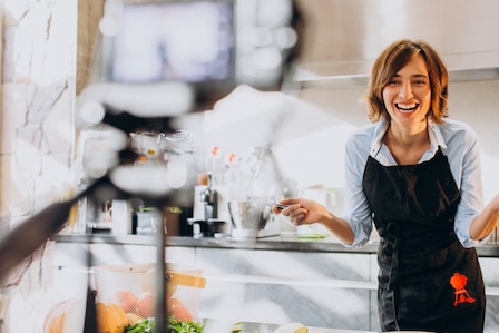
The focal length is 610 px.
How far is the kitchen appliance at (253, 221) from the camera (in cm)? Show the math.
Edges: (231, 224), (278, 224)
Physical span ≈ 22.8 cm
Span in the image = 278 - 231 = 47 px
Depth = focal length × physical span / span in the image = 610 × 22.8 / 47 = 295.9 cm
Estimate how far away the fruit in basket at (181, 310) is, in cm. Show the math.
Edges: (170, 298), (189, 321)
Physical span ≈ 3.4 cm
Span in the image = √((189 - 170)² + (321 - 298)²) = 30 px
Depth = focal length × physical span / span in the image = 610 × 3.4 / 30 = 69.1 cm
